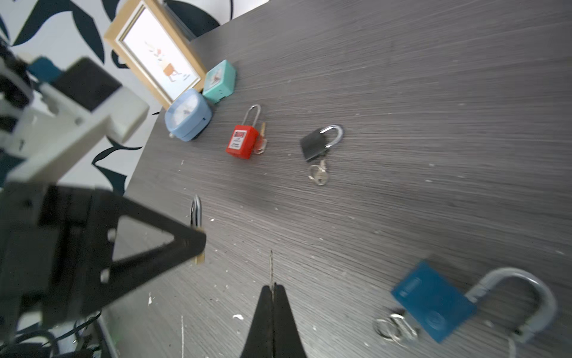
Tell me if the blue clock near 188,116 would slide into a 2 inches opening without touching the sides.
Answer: no
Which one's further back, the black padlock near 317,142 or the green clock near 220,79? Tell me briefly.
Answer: The green clock is the more distant one.
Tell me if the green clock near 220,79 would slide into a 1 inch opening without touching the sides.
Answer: no
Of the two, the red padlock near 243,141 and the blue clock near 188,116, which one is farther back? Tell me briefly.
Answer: The blue clock is farther.
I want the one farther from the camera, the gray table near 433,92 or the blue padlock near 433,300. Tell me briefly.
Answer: I'd go with the gray table.
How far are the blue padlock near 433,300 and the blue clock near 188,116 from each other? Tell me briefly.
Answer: approx 16.6 inches
